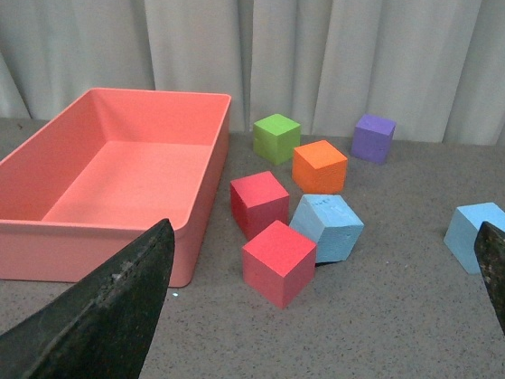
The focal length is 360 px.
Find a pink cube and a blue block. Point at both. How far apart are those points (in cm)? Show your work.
Pink cube: at (280, 256), depth ≈ 38.1 cm
Blue block: at (323, 218), depth ≈ 41.7 cm
Gap across the image ≈ 6.0 cm
Depth gap = 41.7 - 38.1 = 3.6 cm
Total distance = √(gap across the image² + depth gap²) = √(6.0² + 3.6²) = 7.0 cm
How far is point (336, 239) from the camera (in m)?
0.422
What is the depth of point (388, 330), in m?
0.378
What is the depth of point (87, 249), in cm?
36.4
